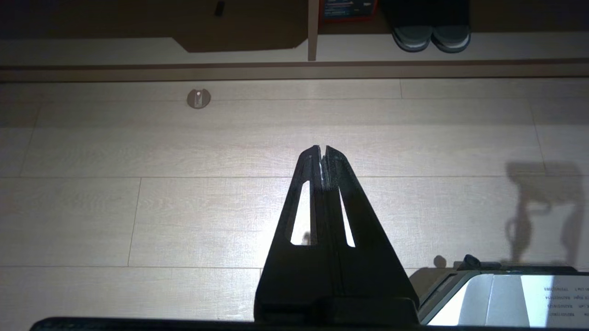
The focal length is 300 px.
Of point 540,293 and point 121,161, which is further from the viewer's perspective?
point 121,161

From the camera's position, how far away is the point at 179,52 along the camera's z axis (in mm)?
691

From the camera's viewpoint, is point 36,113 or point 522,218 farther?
point 36,113

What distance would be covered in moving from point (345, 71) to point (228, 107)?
296 mm

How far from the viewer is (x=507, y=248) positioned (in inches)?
24.87

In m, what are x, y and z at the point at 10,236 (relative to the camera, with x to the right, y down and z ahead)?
(-0.639, 0.153, 0.661)

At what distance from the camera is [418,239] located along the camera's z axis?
642 millimetres

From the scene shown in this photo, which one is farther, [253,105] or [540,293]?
[253,105]

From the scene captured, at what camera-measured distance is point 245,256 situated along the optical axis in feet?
2.090

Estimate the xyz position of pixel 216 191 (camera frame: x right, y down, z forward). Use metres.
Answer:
(-0.180, 0.053, 0.677)

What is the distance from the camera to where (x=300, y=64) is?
26.99 inches

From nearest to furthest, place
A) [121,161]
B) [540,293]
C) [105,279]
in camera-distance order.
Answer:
[540,293] → [105,279] → [121,161]

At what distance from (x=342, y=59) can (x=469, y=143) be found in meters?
0.355

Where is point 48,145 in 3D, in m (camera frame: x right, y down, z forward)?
(-0.600, -0.055, 0.716)

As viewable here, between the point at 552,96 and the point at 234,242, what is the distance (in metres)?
0.829

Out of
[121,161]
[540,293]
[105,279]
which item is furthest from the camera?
[121,161]

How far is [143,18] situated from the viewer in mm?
717

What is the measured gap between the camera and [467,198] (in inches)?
26.08

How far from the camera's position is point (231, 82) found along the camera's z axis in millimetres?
750

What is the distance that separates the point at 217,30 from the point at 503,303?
29.37 inches

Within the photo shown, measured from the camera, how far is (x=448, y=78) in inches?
29.18

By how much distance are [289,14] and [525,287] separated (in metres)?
0.688

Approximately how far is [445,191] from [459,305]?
1.117ft
